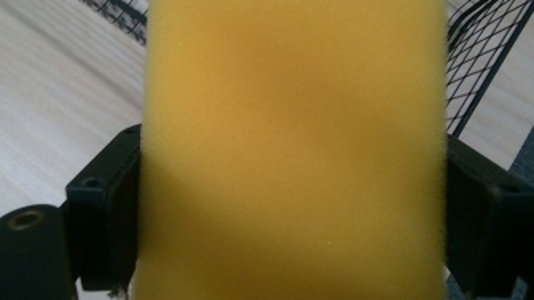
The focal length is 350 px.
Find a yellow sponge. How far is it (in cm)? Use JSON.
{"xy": [295, 133], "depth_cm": 7.4}
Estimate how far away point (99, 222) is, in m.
0.065
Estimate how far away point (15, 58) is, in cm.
22.5
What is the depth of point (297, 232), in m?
0.074
